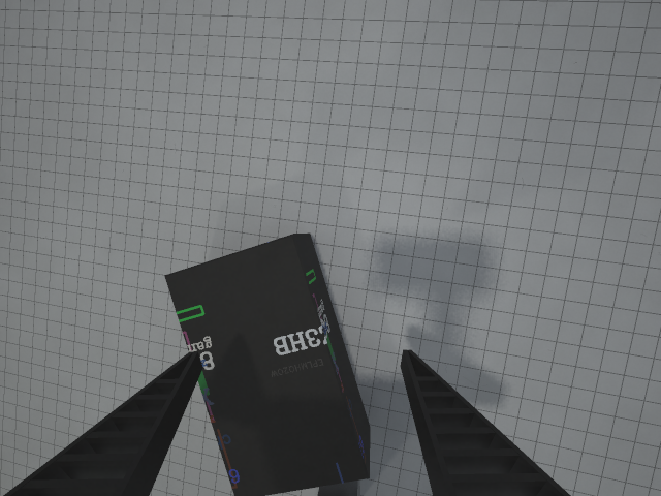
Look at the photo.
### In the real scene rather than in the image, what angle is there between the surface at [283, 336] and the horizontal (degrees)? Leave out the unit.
0

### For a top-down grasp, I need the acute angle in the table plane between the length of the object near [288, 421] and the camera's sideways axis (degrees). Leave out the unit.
73

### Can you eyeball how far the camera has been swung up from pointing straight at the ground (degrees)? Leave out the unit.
9

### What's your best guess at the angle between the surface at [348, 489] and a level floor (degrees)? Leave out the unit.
90

